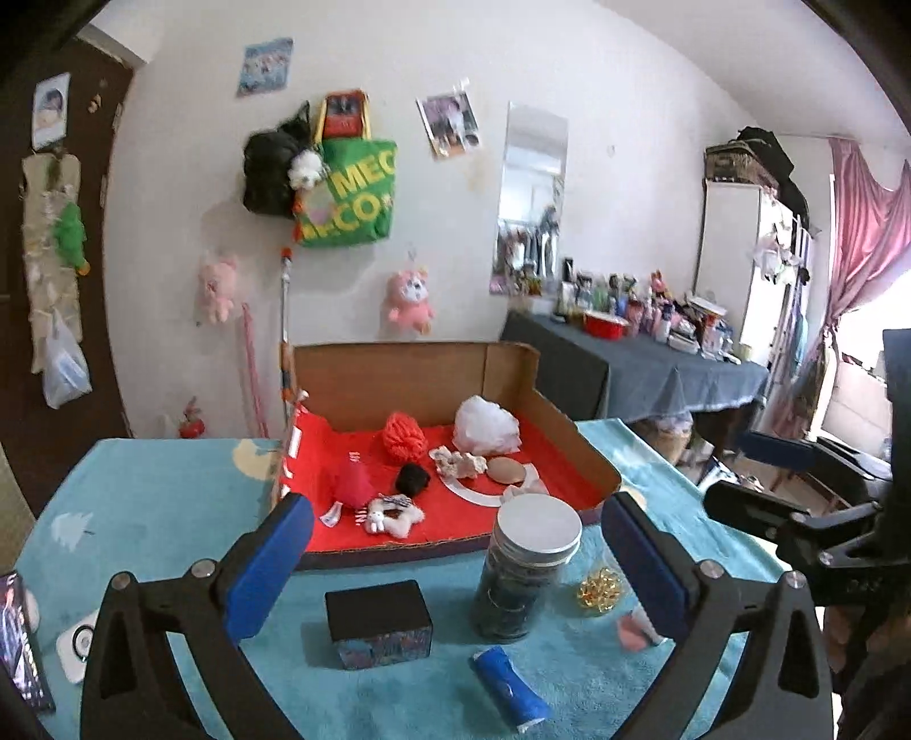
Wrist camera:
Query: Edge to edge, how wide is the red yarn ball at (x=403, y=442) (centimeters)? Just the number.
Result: 6.6
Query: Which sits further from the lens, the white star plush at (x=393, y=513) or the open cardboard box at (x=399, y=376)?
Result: open cardboard box
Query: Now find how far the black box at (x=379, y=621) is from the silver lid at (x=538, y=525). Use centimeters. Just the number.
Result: 12.2
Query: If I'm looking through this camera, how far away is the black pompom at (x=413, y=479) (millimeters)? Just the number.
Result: 382
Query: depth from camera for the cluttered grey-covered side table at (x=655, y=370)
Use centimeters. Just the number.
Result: 94.3
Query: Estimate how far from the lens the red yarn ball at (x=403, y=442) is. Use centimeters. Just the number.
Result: 43.5
